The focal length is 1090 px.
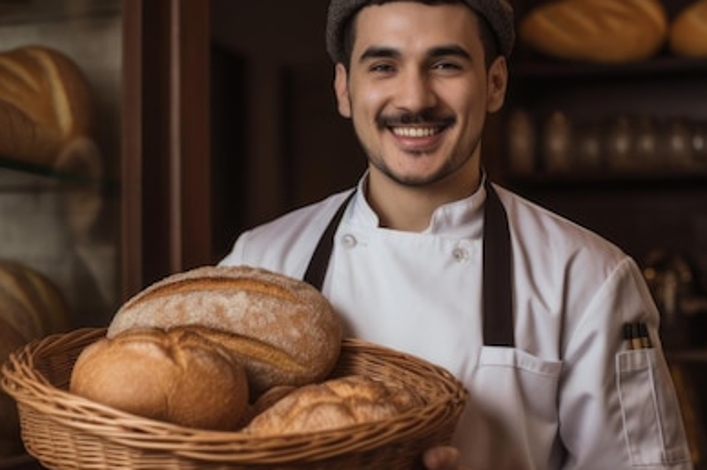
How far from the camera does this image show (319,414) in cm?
98

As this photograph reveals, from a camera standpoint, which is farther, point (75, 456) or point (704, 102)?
point (704, 102)

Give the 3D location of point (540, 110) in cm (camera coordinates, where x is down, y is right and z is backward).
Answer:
(-39, 58, -341)

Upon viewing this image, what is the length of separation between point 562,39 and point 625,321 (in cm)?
198

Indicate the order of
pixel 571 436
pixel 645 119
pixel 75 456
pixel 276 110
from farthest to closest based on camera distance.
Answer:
1. pixel 276 110
2. pixel 645 119
3. pixel 571 436
4. pixel 75 456

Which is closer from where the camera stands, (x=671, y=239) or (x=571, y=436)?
(x=571, y=436)

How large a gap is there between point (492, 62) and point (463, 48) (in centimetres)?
10

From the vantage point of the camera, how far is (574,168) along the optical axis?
3.09 metres

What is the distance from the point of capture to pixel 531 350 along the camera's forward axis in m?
1.28

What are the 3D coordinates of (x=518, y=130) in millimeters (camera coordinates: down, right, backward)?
(-298, 469, -3100)

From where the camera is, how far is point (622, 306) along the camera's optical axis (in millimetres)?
1288

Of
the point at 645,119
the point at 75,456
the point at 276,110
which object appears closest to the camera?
the point at 75,456

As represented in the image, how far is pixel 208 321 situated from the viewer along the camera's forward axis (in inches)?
45.2

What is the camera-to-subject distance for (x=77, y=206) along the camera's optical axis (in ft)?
5.08

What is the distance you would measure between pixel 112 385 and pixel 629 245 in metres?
2.57

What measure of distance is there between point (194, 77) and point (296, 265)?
0.34 meters

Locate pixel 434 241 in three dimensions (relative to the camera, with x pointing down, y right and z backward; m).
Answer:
(0.01, 0.10, -1.34)

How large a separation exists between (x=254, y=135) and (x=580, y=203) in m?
1.15

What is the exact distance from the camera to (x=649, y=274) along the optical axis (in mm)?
3025

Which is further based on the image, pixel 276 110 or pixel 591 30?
pixel 276 110

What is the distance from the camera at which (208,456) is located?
88cm

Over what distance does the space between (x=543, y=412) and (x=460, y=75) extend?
1.33 feet

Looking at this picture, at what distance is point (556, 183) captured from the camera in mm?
3138
